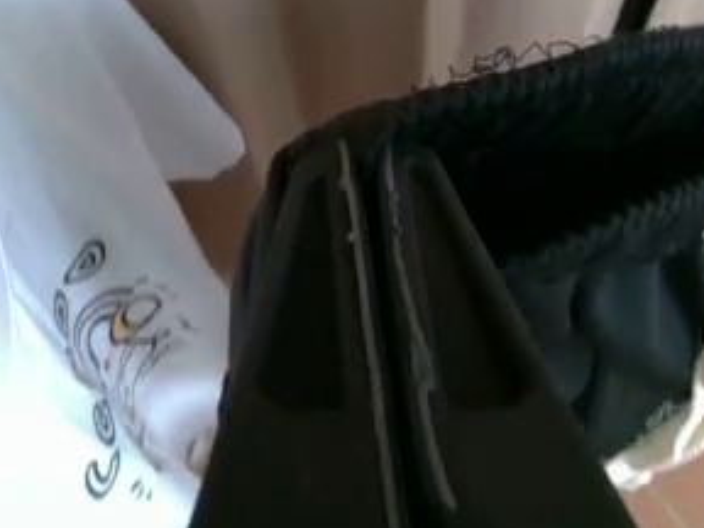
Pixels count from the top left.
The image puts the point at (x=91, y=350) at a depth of 49.3 cm.
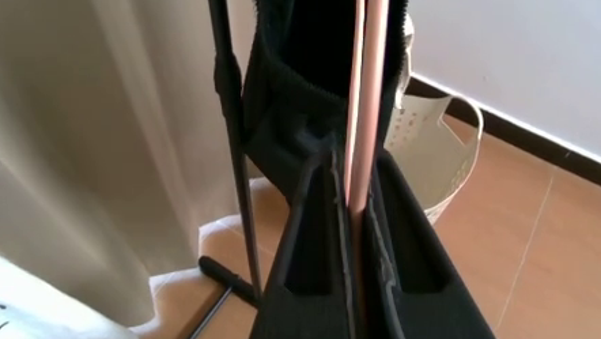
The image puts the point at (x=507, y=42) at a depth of 137.8 cm.
